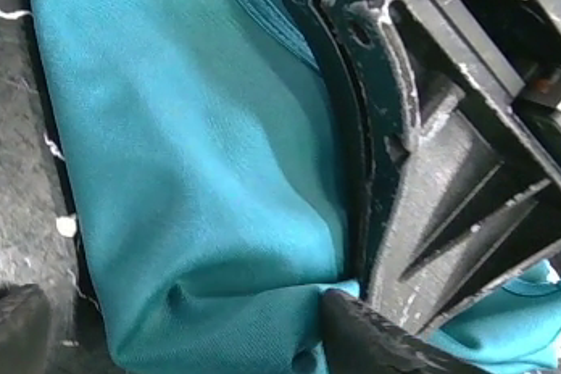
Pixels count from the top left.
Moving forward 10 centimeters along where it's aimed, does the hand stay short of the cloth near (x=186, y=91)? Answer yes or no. No
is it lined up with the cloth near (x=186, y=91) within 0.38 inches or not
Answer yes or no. No
